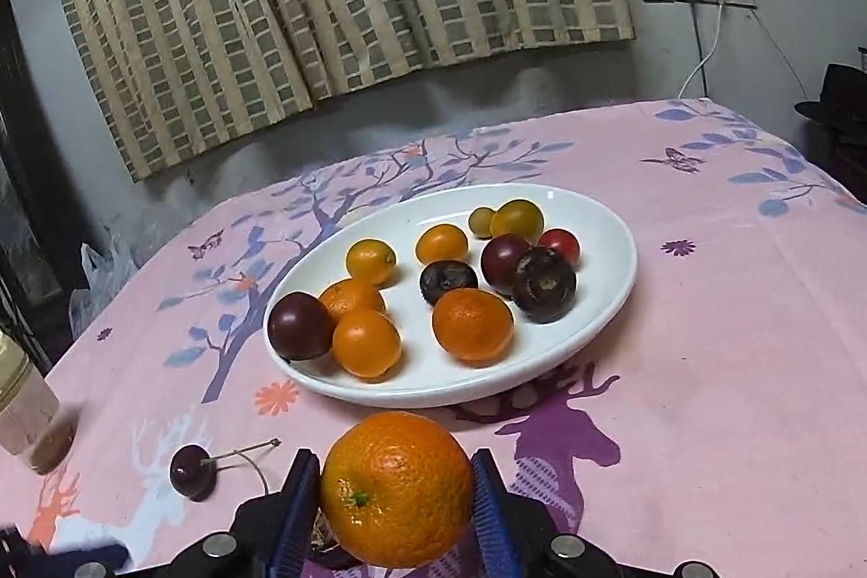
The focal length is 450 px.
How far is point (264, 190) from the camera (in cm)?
70.4
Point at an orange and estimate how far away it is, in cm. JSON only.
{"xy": [398, 477], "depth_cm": 10.2}
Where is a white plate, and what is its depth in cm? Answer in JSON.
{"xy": [584, 215], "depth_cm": 29.6}
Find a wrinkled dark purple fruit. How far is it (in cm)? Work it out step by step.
Position in the image: (544, 284)
Edges: (536, 322), (551, 248)
Span in pixels = √((551 - 536)² + (322 - 248)²) = 76 px
Physical span ≈ 4.3 cm
Depth = focal length · physical span / span in pixels = 450 · 4.3 / 76 = 25.5 cm
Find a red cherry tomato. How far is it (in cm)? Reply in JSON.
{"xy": [556, 238], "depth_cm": 27.2}
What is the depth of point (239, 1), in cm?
71.9
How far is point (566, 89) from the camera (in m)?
0.88
